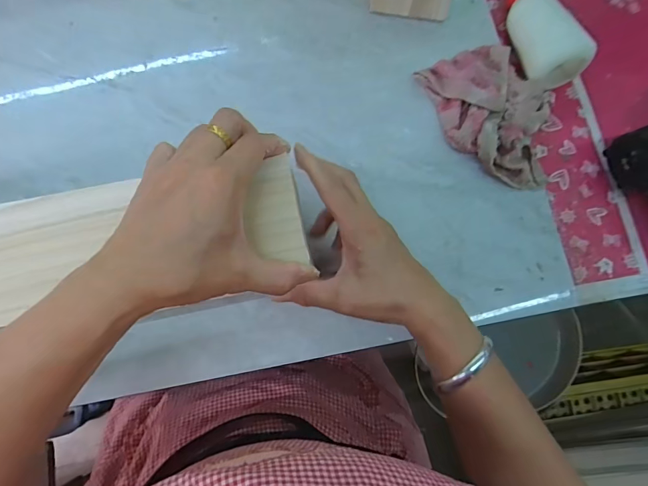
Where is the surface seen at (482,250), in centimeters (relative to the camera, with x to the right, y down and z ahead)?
(16.3, 0.7, 40.5)

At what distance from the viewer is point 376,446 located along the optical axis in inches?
15.24

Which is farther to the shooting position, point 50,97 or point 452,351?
point 50,97

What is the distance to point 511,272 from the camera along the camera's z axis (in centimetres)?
40.1

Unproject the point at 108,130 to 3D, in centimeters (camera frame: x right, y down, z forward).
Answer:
(-23.5, -12.3, 43.0)

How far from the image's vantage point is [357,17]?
1.470 feet

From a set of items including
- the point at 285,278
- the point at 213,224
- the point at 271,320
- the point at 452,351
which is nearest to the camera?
the point at 213,224

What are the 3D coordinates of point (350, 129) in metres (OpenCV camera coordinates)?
(0.028, -0.122, 0.426)

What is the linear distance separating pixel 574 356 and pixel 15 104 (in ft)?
2.947

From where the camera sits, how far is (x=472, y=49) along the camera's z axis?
0.441m

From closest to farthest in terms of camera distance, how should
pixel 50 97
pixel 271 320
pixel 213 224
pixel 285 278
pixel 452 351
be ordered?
1. pixel 213 224
2. pixel 285 278
3. pixel 452 351
4. pixel 271 320
5. pixel 50 97

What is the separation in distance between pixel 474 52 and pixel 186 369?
0.454 m

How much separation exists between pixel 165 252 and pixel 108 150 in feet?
0.889

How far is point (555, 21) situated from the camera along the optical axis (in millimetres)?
423

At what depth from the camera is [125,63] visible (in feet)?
1.467

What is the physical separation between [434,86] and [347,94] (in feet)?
0.313

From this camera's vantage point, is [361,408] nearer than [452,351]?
No

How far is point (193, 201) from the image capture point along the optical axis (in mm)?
232

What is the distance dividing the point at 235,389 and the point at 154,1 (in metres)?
0.450

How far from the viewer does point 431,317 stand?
290mm

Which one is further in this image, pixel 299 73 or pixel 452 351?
pixel 299 73

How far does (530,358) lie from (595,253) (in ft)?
1.349

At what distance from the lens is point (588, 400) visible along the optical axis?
2.481ft
